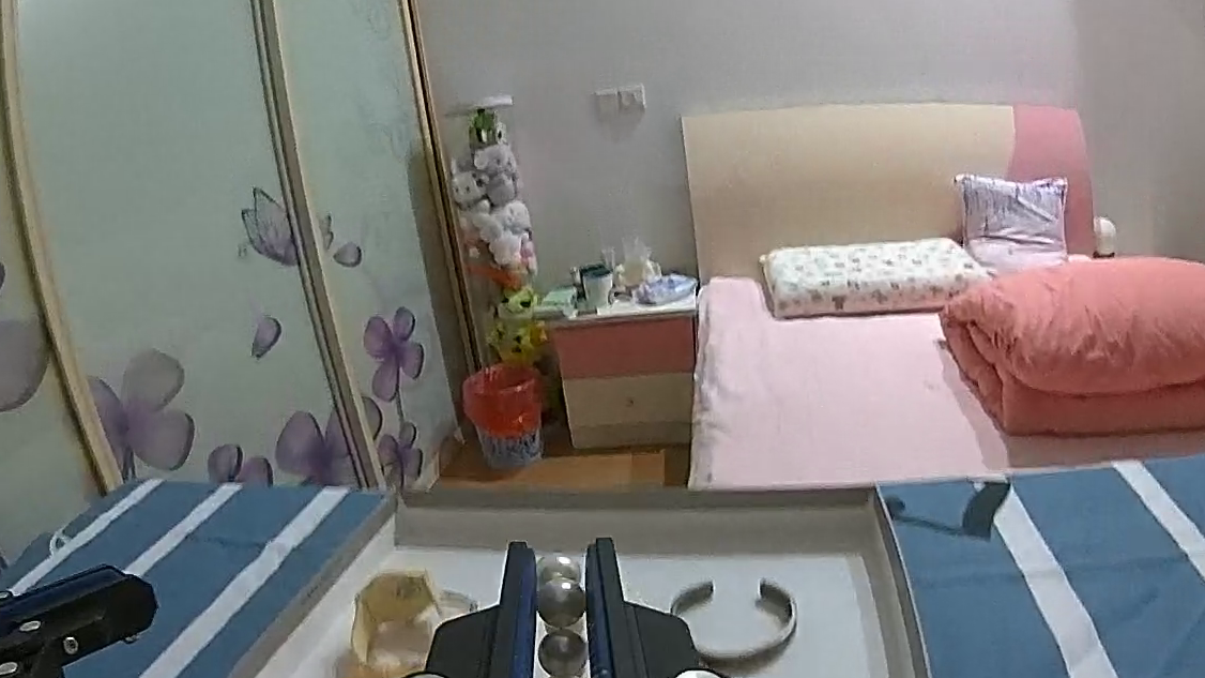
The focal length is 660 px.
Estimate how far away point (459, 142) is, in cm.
215.8
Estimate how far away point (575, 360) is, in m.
2.086
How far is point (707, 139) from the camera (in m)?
2.015
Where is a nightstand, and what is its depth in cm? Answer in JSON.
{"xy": [624, 360], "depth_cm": 204.4}
